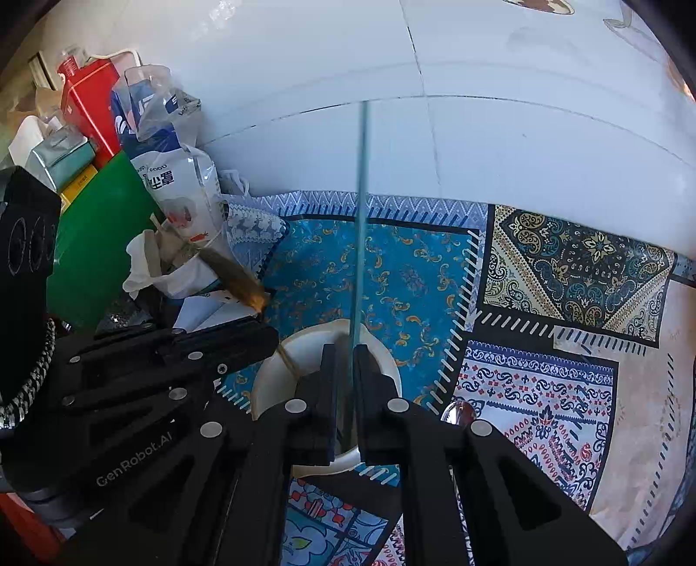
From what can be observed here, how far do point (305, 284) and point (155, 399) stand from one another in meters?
0.257

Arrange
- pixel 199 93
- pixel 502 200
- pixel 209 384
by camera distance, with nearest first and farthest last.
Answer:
pixel 209 384 < pixel 502 200 < pixel 199 93

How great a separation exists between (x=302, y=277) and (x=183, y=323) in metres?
0.153

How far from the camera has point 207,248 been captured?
0.855ft

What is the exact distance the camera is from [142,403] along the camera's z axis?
0.065m

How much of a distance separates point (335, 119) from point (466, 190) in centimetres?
14.1

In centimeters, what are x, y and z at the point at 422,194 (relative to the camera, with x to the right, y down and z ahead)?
(8.3, -9.5, 25.3)

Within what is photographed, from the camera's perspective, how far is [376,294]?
0.281 meters

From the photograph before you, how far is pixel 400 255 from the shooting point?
0.952ft

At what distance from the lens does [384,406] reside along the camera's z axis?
76 mm

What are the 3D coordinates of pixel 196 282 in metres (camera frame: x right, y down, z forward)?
(-0.159, -0.007, 0.267)

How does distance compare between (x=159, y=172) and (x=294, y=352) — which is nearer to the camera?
(x=294, y=352)

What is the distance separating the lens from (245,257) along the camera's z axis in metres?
0.294

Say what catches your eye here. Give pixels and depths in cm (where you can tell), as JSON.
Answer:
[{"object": "small shiny metal spoon bowl", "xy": [459, 412], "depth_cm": 17.4}, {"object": "slim blue-green stick", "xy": [360, 227]}, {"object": "brown spoon", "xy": [235, 279], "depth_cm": 28.3}, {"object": "white tiled wall", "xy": [479, 131], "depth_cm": 16.8}, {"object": "cream cup", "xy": [279, 375], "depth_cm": 16.4}]

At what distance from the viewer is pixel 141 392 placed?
0.235 feet

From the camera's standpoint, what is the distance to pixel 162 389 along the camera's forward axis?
0.078 m

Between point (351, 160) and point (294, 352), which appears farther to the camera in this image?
point (351, 160)

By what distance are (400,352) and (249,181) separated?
30.3cm
